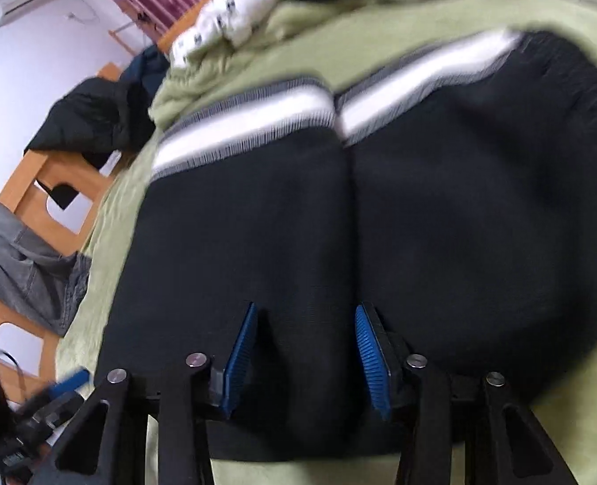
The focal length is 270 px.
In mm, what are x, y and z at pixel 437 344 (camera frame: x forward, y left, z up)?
(93, -55, -41)

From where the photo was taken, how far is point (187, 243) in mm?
166

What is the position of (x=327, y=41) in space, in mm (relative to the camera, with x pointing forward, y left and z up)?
(365, -47, 337)

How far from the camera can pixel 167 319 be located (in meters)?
0.14

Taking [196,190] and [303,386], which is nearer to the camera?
[303,386]

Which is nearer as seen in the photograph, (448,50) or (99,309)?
(448,50)

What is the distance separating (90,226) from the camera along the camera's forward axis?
0.72 meters

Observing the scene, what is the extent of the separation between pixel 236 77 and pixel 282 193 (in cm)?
55.6

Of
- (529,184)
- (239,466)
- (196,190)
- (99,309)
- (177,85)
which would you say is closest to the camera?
(529,184)

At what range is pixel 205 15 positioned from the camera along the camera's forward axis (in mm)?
464

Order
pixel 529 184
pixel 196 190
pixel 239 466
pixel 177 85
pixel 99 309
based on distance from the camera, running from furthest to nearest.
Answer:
pixel 177 85 > pixel 99 309 > pixel 196 190 > pixel 239 466 > pixel 529 184

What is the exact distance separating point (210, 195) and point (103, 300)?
0.38 m

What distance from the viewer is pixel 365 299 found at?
12.2 centimetres

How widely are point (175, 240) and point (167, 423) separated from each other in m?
0.14

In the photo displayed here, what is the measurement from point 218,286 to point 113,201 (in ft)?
2.74

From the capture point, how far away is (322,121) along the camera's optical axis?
0.574ft

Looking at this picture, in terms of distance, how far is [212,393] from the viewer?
0.217 feet

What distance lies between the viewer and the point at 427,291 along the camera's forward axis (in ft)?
0.35

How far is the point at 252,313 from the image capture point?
4.29 inches

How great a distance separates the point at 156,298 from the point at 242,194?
0.09 metres

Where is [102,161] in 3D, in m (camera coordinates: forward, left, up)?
(0.807, 0.752, 0.306)

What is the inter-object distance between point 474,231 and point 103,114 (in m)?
1.06
